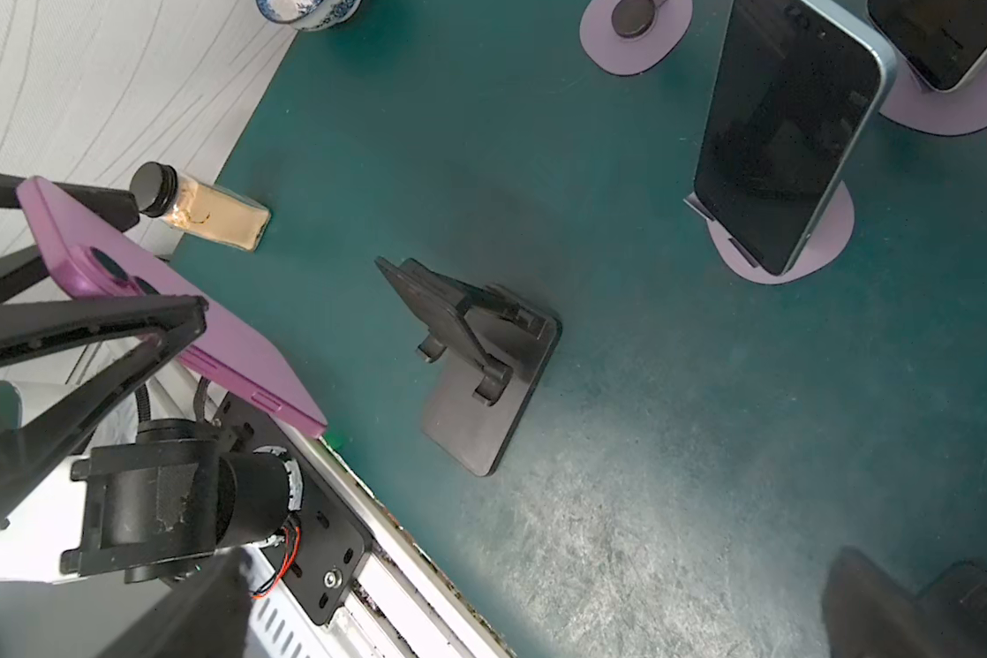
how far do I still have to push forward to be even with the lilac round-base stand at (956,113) About 11.2 in along the axis.
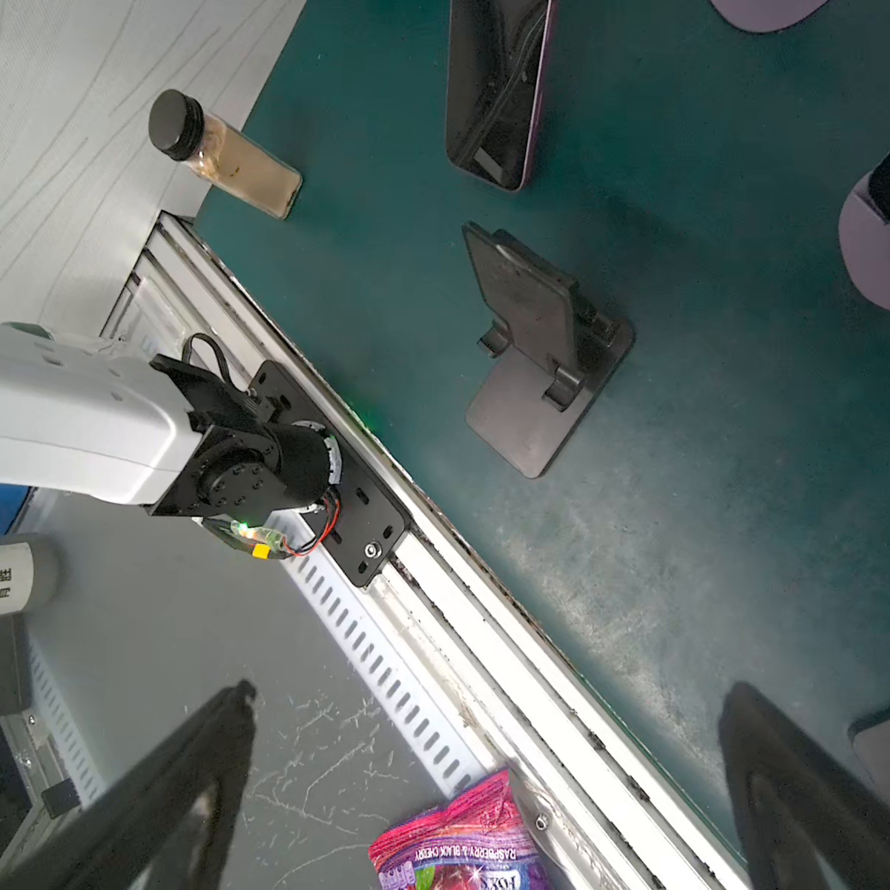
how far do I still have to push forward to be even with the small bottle About 13.8 in along the axis.
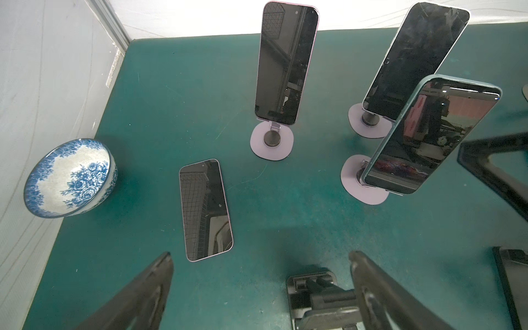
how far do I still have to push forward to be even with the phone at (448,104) About 5.1 in along the axis.
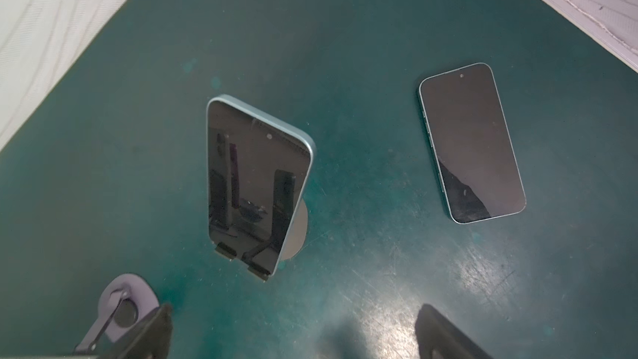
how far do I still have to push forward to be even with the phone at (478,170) About 6.9 in along the axis.
